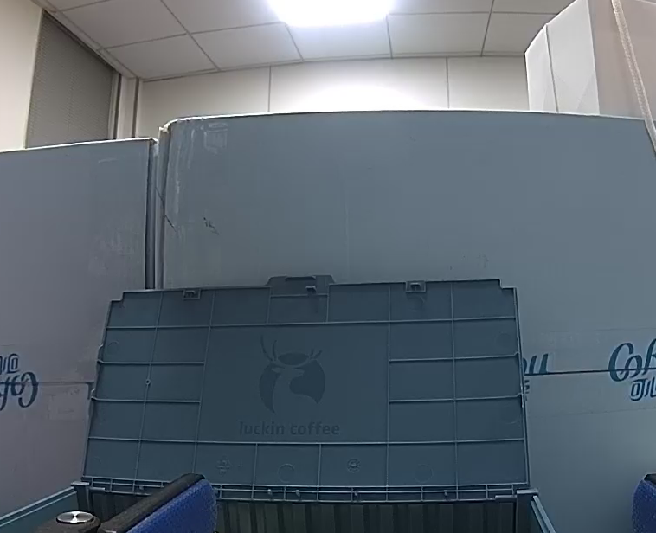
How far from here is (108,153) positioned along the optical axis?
367mm

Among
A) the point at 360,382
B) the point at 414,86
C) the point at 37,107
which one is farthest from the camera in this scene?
the point at 414,86

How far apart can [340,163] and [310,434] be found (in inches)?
5.47

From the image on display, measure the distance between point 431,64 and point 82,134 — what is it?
2.267 metres

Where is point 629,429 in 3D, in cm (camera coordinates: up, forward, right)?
(-8.5, 30.9, 15.9)

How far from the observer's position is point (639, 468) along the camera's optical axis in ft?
1.006

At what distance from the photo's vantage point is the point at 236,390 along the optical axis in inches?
11.68

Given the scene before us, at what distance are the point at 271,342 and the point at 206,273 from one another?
0.054 m

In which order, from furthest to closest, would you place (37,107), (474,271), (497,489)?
1. (37,107)
2. (474,271)
3. (497,489)

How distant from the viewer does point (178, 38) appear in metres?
3.812

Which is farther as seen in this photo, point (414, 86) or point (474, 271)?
point (414, 86)

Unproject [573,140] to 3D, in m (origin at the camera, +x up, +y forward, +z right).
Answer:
(0.070, 0.329, 0.130)

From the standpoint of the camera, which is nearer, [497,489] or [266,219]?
[497,489]

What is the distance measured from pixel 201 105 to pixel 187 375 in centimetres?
427.7

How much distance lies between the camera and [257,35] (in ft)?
12.485

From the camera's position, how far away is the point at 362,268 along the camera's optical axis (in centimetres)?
32.6

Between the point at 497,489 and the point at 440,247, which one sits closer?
the point at 497,489

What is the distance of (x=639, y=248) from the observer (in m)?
0.320

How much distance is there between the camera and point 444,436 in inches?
10.55

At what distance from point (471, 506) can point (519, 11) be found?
3651mm

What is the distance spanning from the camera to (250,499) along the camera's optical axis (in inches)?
10.56

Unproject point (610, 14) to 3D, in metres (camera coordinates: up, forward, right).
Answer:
(0.161, 0.353, 0.168)

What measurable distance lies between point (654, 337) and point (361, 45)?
153.54 inches
